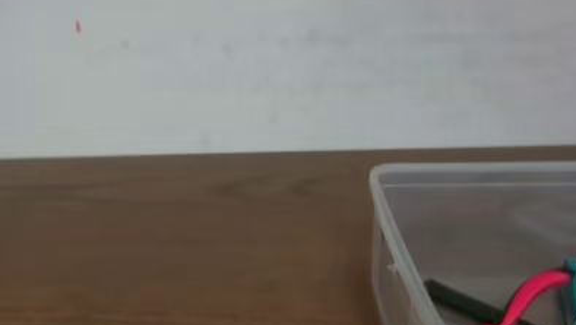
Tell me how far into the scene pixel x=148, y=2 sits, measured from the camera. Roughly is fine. 55 centimeters
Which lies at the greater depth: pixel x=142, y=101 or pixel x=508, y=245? Pixel x=142, y=101
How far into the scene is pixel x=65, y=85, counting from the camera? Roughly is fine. 58 centimeters
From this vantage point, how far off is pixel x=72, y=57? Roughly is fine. 56 centimeters
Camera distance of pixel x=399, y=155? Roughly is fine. 64 centimeters
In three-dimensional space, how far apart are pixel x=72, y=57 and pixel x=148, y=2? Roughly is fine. 12 centimeters
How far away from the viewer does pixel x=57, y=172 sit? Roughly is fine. 58 centimeters
